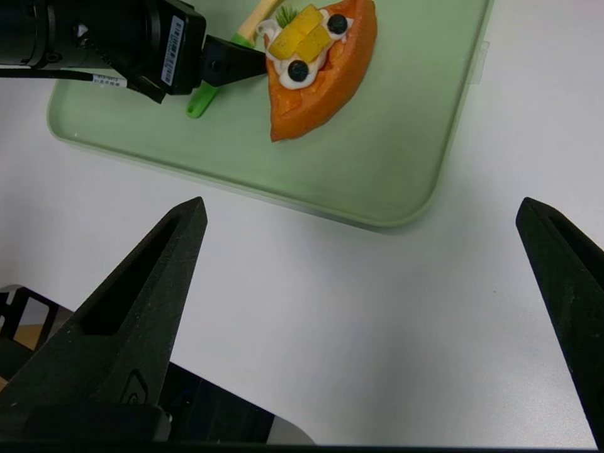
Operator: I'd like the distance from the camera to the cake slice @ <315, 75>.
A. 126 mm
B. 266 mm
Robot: B
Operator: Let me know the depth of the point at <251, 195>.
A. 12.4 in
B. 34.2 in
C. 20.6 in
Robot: A
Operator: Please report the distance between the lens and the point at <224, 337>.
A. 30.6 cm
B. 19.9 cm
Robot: A
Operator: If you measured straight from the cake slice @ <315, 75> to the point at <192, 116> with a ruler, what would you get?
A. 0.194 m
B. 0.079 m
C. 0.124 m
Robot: C
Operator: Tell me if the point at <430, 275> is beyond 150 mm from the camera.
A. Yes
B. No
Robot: A
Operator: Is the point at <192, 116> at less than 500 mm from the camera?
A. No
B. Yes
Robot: B
